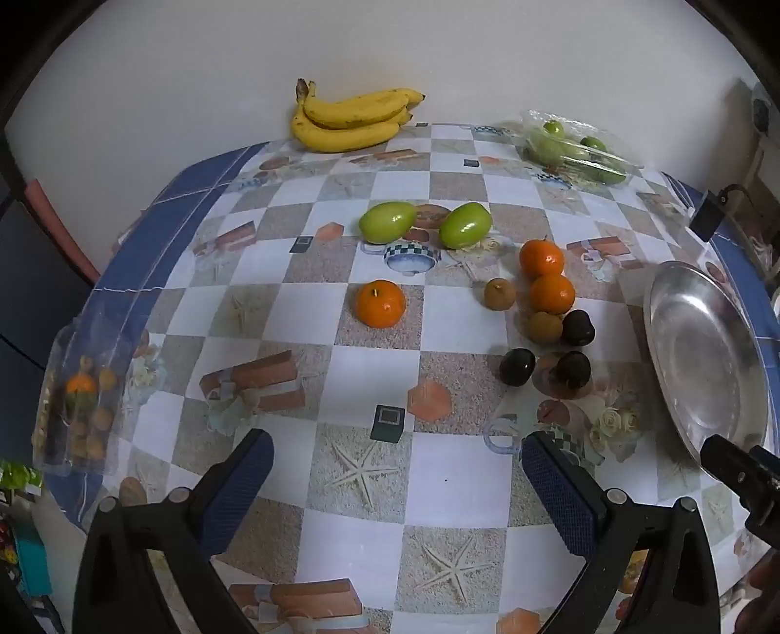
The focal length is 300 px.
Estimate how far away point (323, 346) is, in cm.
22.5
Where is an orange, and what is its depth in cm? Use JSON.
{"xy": [380, 302], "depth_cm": 20.7}
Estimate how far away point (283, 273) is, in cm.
26.5
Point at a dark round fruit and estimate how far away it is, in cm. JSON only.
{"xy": [518, 364], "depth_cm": 18.5}
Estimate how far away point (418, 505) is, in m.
0.166
